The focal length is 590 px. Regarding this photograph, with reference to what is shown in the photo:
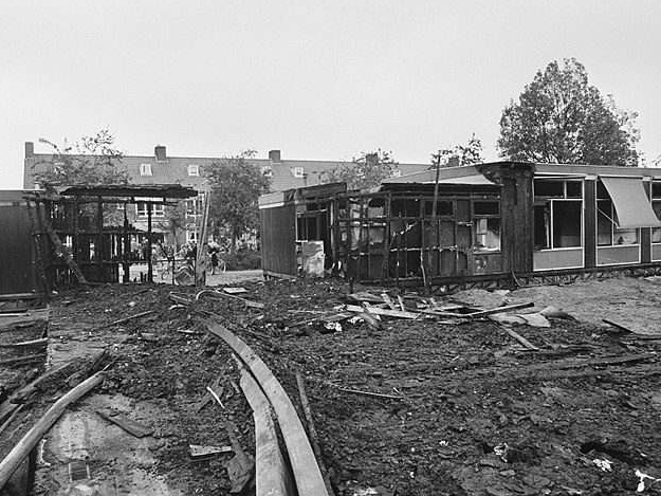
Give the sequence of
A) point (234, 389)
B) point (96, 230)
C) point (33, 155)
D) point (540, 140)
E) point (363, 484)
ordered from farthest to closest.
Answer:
point (33, 155) → point (540, 140) → point (96, 230) → point (234, 389) → point (363, 484)

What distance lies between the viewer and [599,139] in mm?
27348

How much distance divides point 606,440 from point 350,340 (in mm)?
4247

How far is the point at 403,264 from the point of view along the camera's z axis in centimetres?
1489

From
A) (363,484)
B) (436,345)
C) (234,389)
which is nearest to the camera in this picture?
(363,484)

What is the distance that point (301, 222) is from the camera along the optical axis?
17.6 meters

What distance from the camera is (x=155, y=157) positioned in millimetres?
53580

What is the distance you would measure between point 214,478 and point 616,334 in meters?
6.75

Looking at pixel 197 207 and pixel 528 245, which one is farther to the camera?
pixel 197 207

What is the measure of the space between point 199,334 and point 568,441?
557 cm

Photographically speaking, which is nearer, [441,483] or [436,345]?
[441,483]

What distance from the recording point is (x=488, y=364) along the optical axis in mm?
7087

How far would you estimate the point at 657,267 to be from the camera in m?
19.8

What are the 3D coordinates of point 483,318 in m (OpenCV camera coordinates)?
(2.53, 1.17, 9.69)

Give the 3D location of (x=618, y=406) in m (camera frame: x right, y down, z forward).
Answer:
(2.74, 1.51, 5.61)

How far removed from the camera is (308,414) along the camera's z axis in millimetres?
4777

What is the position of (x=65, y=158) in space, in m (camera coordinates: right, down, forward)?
(-11.39, -3.86, 25.06)

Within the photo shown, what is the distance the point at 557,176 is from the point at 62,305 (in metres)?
13.6

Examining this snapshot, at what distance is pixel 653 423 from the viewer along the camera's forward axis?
5.12 m

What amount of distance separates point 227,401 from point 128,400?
1.12 metres

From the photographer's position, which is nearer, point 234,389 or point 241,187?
point 234,389

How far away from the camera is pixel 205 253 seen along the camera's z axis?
50.8 feet

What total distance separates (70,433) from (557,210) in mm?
15639
